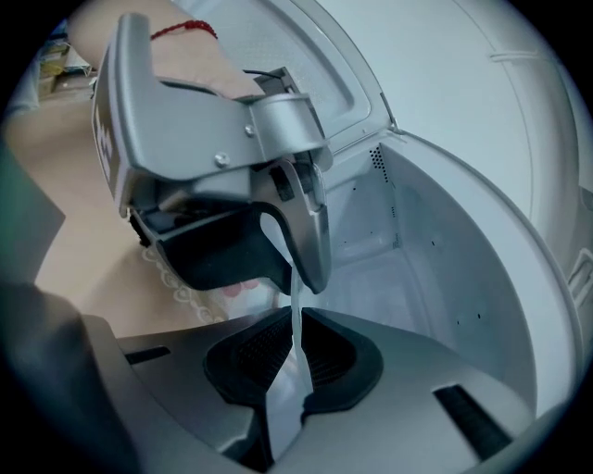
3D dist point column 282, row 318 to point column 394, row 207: 24.3 cm.
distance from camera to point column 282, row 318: 7.3 cm.
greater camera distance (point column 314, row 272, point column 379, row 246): Point column 379, row 246.
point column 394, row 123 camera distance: 12.1 cm.
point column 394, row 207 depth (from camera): 21.1 cm.
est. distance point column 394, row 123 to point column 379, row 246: 25.5 cm.
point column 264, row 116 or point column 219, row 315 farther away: Point column 219, row 315.
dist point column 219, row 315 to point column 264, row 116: 17.9 cm.
